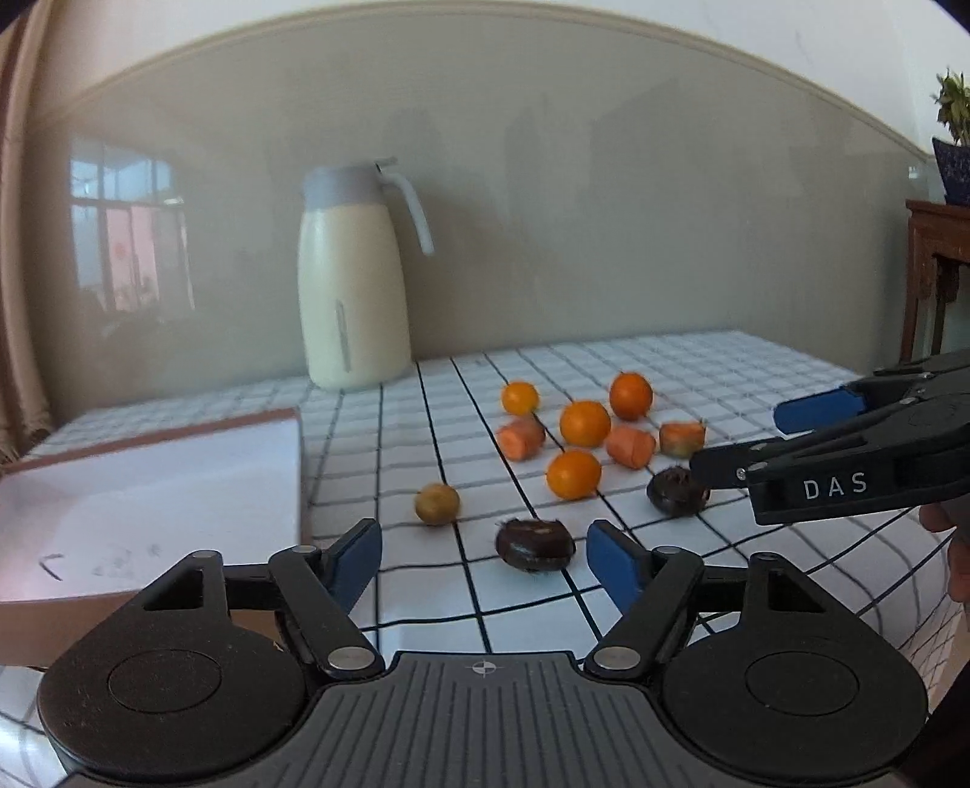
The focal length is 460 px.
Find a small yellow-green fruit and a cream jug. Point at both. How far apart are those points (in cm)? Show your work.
Small yellow-green fruit: at (437, 504), depth ≈ 25.6 cm
Cream jug: at (352, 285), depth ≈ 48.0 cm
Difference in the image plane ≈ 23.3 cm
Depth difference = 48.0 - 25.6 = 22.4 cm
Total distance = sqrt(difference in the image plane^2 + depth difference^2) = sqrt(23.3^2 + 22.4^2) = 32.3 cm
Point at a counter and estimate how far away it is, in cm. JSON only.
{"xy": [698, 364], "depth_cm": 55.0}
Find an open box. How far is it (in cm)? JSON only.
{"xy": [152, 504], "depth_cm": 27.9}
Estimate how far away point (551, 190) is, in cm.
59.9
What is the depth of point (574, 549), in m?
0.217
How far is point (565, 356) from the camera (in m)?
0.610
